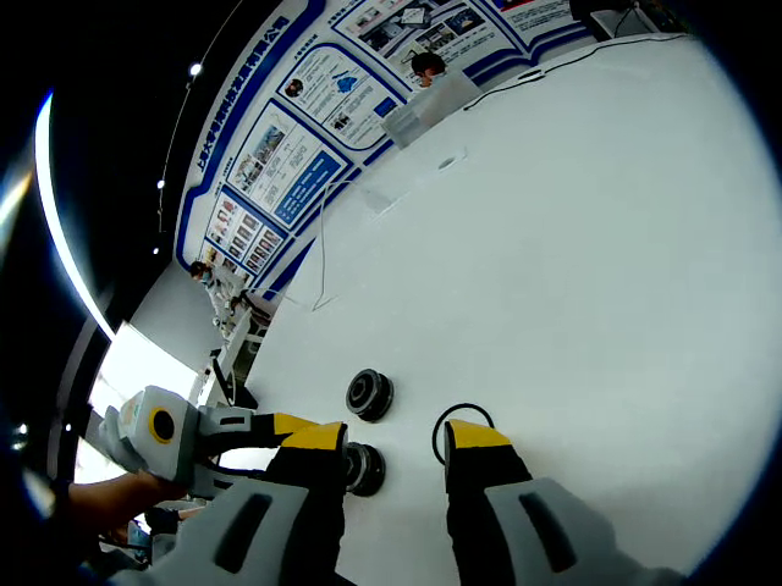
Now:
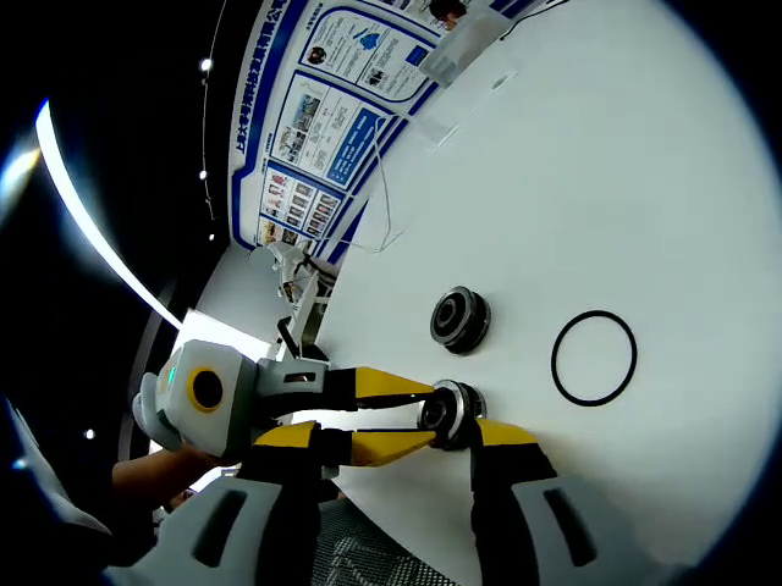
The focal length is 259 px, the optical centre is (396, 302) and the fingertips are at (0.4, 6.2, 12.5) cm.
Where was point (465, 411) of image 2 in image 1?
[367, 467]
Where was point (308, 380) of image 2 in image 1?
[239, 422]
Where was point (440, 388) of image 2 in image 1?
[350, 448]
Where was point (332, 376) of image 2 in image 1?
[258, 419]
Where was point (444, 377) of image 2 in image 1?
[352, 440]
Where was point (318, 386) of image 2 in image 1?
[247, 427]
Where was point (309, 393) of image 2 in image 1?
[240, 432]
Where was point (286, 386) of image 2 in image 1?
[222, 427]
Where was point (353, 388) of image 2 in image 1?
[273, 429]
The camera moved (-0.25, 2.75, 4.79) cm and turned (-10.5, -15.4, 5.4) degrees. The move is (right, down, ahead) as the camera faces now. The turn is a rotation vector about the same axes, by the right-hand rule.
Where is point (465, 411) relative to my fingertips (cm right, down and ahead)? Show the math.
In image 1: (367, 467)
Lens distortion: too large to triangulate
Depth by eye ≈ 12.6 cm
Right of the camera ≈ 3.7 cm
Down from the camera ≈ 5.8 cm
From the fingertips = (right, down, depth) - fingertips = (3.7, 5.8, 12.6) - (0.4, 6.2, 12.5) = (3.3, -0.4, 0.1) cm
Is that point where the fingertips would close? maybe
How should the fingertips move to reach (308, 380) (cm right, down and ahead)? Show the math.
In image 1: (239, 422)
Lens distortion: too large to triangulate
Depth by eye ≈ 16.3 cm
Right of the camera ≈ -5.9 cm
Down from the camera ≈ 5.3 cm
From the fingertips = (right, down, depth) - fingertips = (-5.9, 5.3, 16.3) - (0.4, 6.2, 12.5) = (-6.3, -0.9, 3.8) cm
Is that point where the fingertips would close? no
